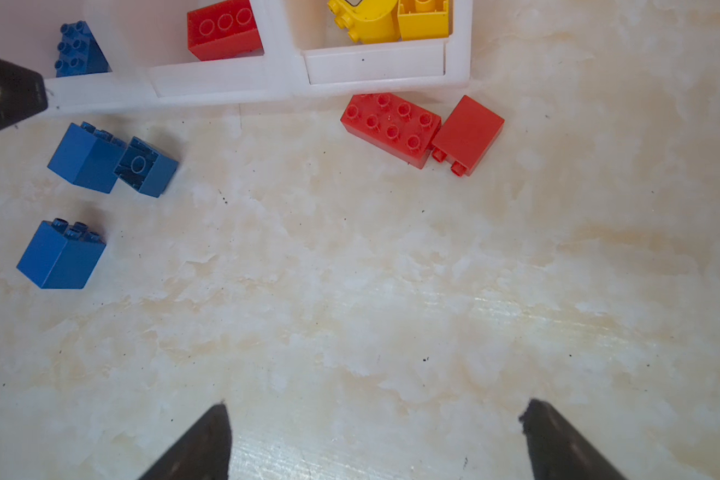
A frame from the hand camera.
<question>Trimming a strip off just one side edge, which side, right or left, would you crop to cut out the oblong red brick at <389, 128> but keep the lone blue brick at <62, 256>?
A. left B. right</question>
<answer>B</answer>
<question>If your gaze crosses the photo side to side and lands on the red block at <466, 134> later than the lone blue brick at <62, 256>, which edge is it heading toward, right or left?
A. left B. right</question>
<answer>B</answer>
